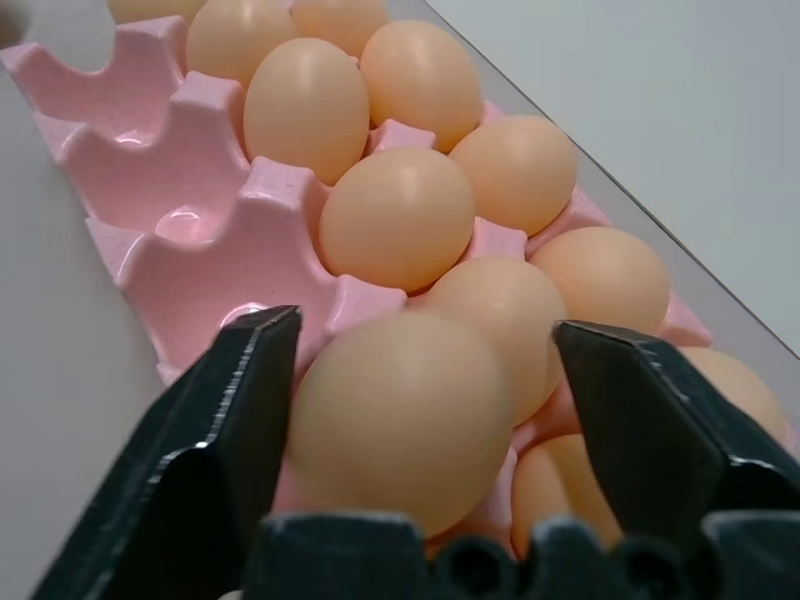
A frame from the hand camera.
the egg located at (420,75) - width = 4.5 centimeters.
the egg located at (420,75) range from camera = 16.4 centimeters.
